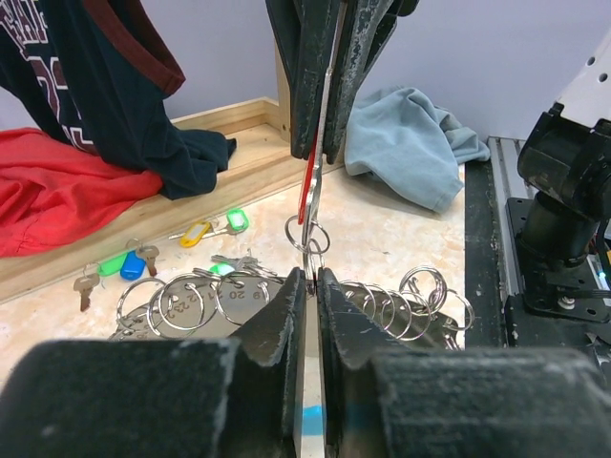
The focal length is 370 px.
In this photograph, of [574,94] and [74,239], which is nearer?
[574,94]

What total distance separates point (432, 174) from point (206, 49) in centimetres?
52.6

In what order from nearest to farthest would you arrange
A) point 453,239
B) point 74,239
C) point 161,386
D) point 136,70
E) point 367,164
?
1. point 161,386
2. point 136,70
3. point 74,239
4. point 453,239
5. point 367,164

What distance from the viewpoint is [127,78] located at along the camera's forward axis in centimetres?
30.4

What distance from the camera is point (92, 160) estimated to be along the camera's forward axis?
425 millimetres

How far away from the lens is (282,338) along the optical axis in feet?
0.264

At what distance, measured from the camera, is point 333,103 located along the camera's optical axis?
110 mm

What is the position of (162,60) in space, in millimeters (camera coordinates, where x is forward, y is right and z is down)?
(317, -126, -145)

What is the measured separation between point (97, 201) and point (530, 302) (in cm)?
44.0

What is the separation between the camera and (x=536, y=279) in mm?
369

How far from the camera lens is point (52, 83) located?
0.397m

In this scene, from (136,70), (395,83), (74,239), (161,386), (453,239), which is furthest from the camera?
(395,83)

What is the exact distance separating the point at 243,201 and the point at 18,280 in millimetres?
255

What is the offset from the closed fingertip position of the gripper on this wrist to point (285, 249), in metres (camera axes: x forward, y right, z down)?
(0.280, -0.029, 0.004)

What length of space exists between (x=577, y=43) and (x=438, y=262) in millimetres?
424

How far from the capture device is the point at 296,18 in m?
0.139

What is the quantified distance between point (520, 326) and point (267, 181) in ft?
1.110

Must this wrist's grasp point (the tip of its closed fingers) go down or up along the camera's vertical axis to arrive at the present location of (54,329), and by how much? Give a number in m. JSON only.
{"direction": "down", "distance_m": 0.074}

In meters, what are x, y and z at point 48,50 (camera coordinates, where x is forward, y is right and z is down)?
(0.371, -0.264, -0.181)

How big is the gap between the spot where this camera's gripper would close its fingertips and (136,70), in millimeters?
255

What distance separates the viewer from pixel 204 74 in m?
0.761

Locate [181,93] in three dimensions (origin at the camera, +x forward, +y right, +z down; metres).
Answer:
(0.802, -0.278, -0.295)

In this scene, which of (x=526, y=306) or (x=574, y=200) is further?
(x=526, y=306)

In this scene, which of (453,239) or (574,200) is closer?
(574,200)

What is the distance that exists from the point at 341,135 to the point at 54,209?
373 millimetres

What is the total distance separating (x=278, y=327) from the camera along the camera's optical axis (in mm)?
88

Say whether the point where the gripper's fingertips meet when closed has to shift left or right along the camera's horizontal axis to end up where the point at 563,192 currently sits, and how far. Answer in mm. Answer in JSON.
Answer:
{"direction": "right", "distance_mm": 218}
